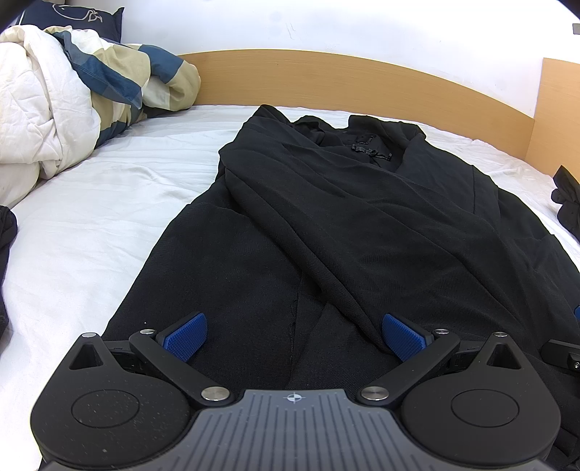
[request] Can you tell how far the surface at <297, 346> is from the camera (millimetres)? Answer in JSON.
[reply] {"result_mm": 136}
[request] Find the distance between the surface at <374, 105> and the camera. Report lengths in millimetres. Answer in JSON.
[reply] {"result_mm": 824}
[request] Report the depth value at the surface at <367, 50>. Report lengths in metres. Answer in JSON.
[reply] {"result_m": 0.746}
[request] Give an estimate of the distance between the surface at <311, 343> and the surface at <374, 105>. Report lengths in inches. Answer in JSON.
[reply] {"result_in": 36.1}
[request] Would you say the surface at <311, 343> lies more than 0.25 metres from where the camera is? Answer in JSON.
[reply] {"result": false}
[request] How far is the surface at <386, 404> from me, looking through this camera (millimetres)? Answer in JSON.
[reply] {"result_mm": 55}
